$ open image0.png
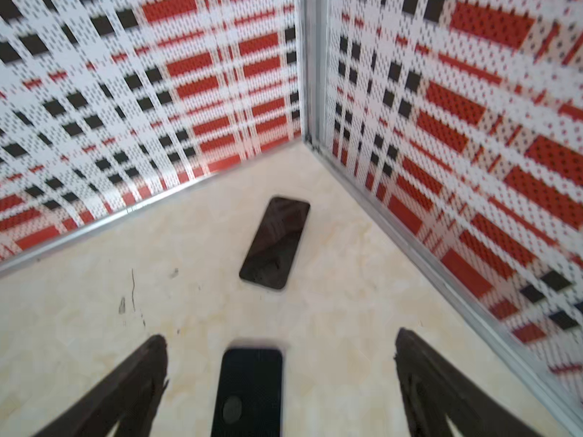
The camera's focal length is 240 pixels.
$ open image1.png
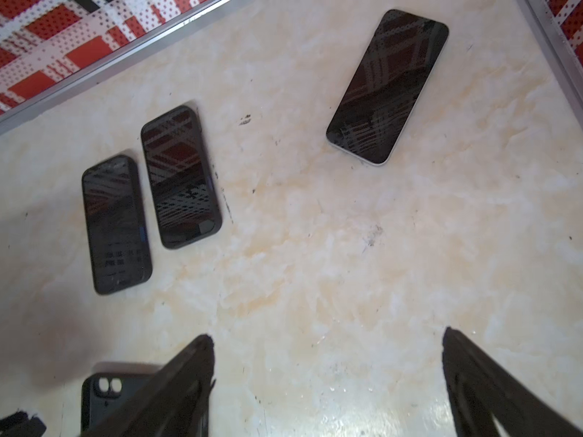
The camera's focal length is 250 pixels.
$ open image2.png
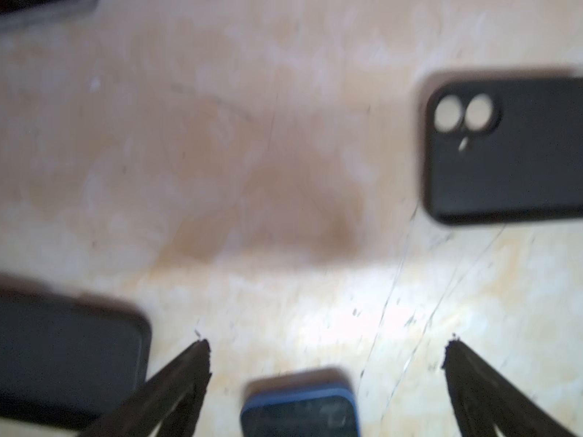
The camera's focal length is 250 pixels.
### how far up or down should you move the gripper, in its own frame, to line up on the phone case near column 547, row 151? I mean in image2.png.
5.5cm up

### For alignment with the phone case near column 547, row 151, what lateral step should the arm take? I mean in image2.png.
12.9cm to the right

